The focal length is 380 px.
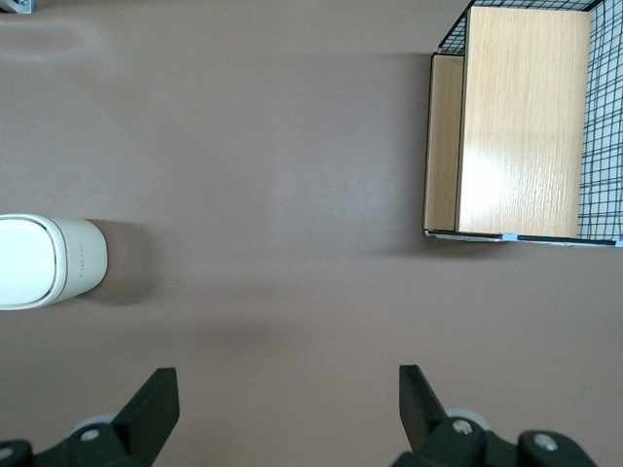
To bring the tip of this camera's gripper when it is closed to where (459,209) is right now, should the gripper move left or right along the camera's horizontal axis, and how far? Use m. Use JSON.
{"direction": "right", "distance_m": 0.194}

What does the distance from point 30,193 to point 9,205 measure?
42 millimetres

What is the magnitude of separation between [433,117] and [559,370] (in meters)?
0.485

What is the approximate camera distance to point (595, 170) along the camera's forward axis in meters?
0.458

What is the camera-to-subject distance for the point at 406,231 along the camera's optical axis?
2.078 ft

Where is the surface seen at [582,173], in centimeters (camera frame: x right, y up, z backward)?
(34.2, 7.8, -47.7)

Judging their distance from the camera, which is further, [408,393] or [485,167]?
[485,167]

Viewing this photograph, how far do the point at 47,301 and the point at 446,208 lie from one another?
599mm

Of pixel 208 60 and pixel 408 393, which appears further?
pixel 208 60

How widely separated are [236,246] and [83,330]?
300 mm

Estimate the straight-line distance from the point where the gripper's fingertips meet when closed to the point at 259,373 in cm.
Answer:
52.5

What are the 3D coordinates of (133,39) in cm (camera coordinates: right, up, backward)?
(-30.5, 32.7, -62.2)

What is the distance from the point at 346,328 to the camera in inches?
25.11

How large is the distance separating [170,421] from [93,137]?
0.634m

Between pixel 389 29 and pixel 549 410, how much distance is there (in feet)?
2.320

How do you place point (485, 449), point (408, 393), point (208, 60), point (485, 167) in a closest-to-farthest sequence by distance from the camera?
point (485, 449) < point (408, 393) < point (485, 167) < point (208, 60)

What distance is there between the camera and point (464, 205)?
1.566 feet

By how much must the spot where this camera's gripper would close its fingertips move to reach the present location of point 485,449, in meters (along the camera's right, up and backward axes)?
(0.050, 0.002, 0.067)

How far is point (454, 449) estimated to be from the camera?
3.39 inches

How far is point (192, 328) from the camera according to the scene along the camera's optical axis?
25.06 inches

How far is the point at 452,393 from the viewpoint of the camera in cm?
64.1

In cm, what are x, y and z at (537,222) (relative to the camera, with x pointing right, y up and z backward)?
(28.5, 1.5, -47.8)

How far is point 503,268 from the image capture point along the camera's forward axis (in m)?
0.636

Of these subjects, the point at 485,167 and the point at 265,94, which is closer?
the point at 485,167

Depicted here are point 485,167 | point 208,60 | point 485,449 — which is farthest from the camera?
point 208,60

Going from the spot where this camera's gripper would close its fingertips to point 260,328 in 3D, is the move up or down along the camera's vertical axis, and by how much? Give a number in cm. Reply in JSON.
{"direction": "down", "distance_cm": 10.7}

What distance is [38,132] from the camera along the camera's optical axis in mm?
625
